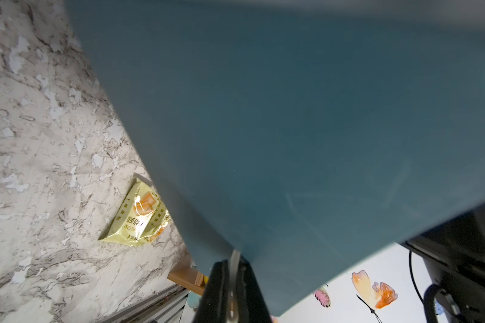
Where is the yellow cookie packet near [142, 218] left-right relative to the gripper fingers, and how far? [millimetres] 117 millimetres to the left
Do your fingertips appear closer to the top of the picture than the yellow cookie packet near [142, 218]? no
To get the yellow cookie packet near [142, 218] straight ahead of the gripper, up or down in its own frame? down
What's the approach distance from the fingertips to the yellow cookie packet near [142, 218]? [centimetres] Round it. 15 centimetres
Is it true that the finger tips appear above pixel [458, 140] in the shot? no
